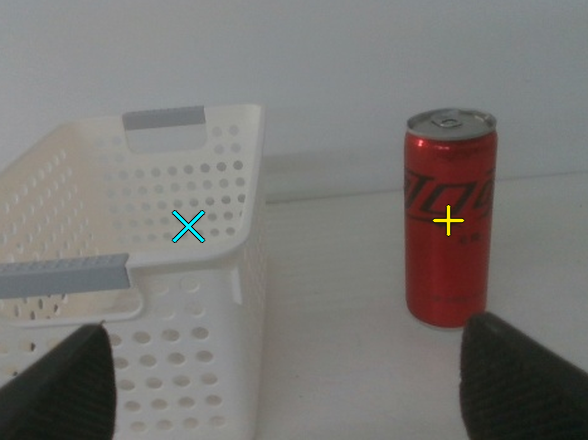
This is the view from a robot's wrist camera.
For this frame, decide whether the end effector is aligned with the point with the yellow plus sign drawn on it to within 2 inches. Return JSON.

{"answer": false}

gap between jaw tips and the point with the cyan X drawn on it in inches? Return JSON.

{"answer_in": 16.8}

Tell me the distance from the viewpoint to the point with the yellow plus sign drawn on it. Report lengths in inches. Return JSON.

{"answer_in": 13.9}

